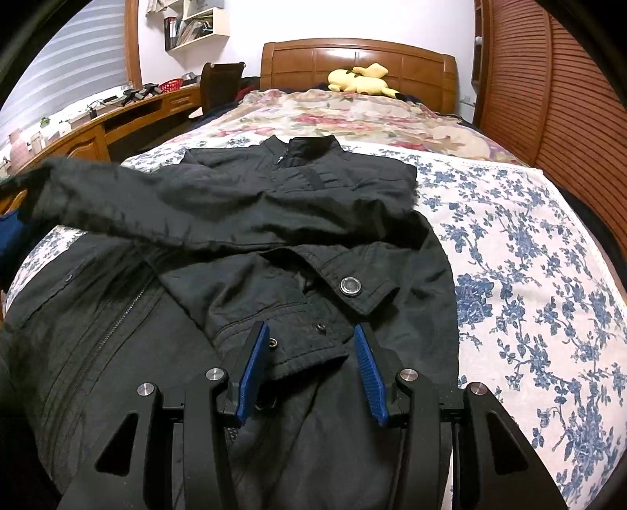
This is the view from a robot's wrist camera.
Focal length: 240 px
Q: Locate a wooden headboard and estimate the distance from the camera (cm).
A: [356, 59], 118.0 centimetres
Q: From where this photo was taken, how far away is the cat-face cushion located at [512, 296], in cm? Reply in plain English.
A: I can't answer that: there isn't a cat-face cushion in the photo.
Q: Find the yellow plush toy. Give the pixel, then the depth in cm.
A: [363, 80], 117.0 centimetres
